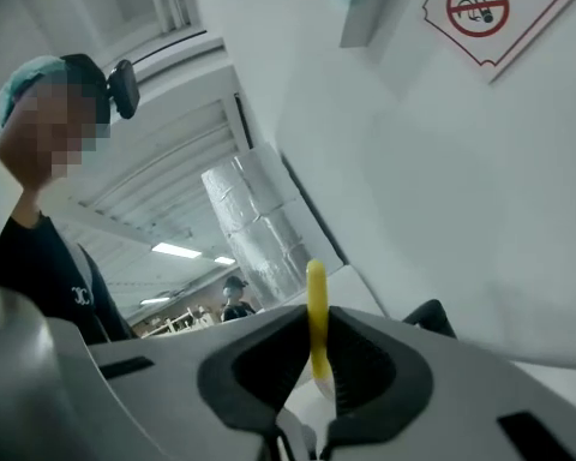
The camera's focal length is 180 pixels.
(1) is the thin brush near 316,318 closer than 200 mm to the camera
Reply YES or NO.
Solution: YES
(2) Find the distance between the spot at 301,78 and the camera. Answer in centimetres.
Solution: Looks like 37.7 cm.
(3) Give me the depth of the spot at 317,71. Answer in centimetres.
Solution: 31.1 cm from the camera.
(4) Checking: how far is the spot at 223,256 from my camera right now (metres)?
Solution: 5.300 m.
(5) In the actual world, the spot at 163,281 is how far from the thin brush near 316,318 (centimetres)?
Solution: Roughly 582.1 cm in a straight line.
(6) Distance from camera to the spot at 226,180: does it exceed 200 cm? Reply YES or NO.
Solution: NO
